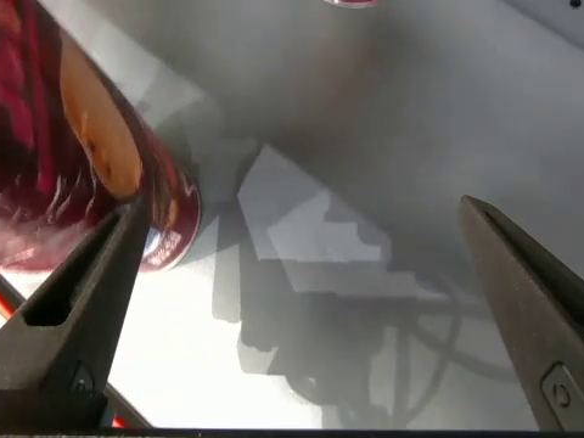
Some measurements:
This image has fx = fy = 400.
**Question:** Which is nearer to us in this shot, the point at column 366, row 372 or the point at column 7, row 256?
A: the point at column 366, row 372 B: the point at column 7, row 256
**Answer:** B

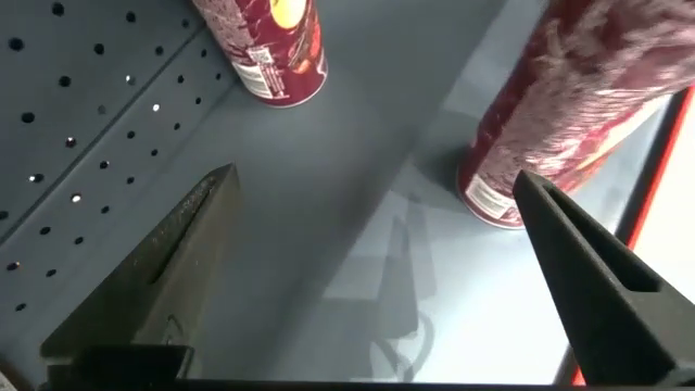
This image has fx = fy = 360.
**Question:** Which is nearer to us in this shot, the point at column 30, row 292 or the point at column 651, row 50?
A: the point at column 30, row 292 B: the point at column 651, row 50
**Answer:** B

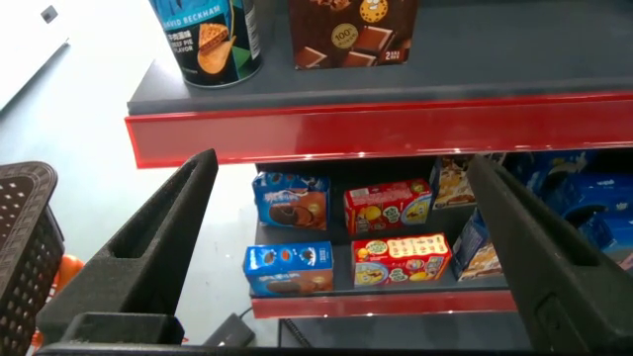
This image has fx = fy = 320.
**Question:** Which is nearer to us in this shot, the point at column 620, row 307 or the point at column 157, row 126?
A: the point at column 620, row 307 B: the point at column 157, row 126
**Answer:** A

